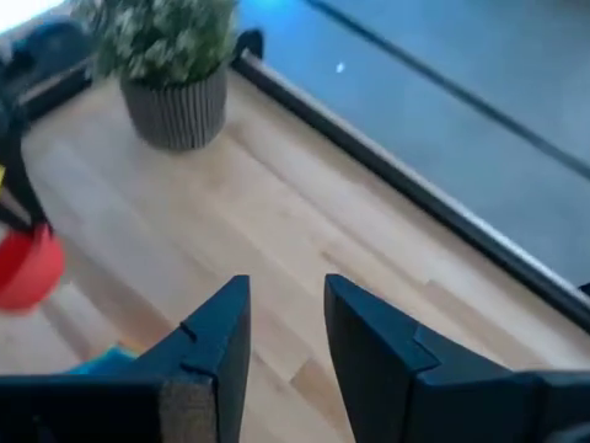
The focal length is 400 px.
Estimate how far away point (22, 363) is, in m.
0.404
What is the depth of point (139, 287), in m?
0.447
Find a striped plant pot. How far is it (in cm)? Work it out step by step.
Location: (177, 112)
Edges: (131, 117), (224, 105)
Apparent size = √((224 - 131)² + (117 - 105)²) = 94 px
Real size ≈ 11.5 cm
Depth = focal length × real size / apparent size = 400 × 11.5 / 94 = 48.9 cm
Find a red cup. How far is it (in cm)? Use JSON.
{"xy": [5, 287], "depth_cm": 23.7}
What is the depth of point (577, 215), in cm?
154.9
